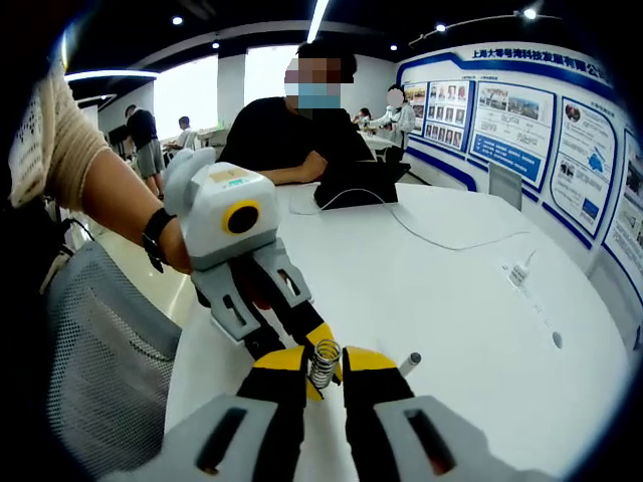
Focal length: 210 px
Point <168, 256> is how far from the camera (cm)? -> ~16 centimeters
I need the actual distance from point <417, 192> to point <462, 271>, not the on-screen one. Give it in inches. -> ~16 inches
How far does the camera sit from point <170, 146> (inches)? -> ~108 inches
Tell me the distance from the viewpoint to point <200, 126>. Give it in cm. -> ~326 centimeters
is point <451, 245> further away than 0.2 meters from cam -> yes
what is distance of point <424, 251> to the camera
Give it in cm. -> ~38 centimeters
